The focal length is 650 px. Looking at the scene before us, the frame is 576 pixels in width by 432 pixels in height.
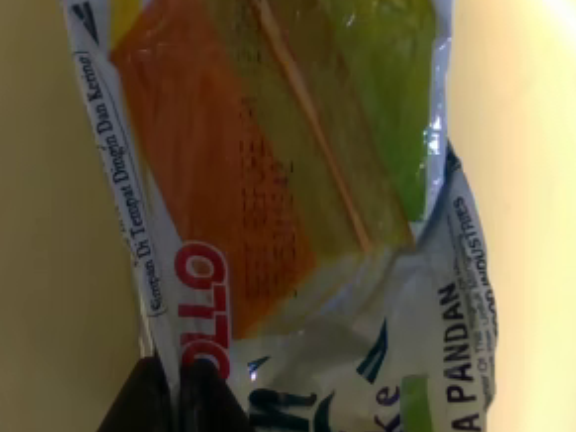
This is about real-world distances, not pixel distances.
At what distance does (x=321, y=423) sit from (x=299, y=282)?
0.75 inches

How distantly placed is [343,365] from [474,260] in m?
0.023

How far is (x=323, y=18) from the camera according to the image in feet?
0.275

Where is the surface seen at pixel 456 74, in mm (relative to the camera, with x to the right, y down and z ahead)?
(26, -22, 105)

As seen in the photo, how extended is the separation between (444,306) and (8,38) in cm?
7.0

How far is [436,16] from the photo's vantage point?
0.089 metres

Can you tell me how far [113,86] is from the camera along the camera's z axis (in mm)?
81

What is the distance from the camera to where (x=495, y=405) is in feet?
0.383

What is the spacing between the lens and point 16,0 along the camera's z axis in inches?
3.27

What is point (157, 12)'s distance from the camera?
0.080 m

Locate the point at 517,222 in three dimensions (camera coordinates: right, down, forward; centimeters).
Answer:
(3.6, 0.1, 11.3)

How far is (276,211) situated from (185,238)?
0.012 m

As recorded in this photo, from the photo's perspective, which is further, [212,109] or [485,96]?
[485,96]

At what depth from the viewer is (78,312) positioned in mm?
93

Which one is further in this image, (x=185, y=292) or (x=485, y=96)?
(x=485, y=96)

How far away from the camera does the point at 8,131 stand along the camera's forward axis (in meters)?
0.087

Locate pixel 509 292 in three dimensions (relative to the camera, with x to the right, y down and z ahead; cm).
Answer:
(3.5, 1.2, 11.5)

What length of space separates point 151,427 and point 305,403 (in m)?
0.024

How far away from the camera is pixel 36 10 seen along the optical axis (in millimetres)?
85

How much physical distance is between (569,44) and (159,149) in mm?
66
